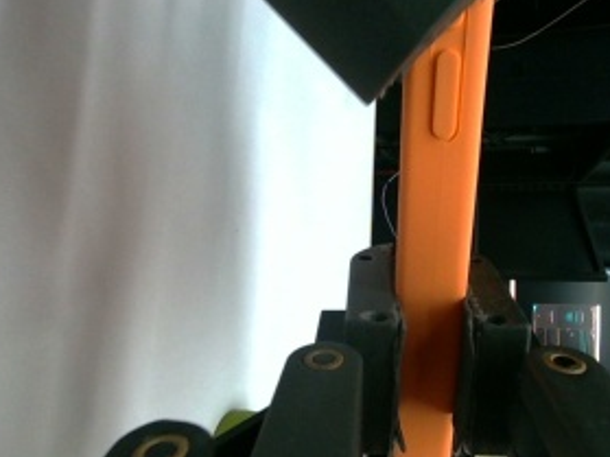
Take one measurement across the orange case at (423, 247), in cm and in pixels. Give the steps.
Physical size ≈ 1.2 cm
Opposite edges: (397, 245), (469, 251)
Apparent size = √((469 − 397)² + (251 − 245)²) = 72 px
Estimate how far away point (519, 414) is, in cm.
7.4
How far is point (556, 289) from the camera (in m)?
1.87
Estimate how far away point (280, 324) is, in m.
0.24
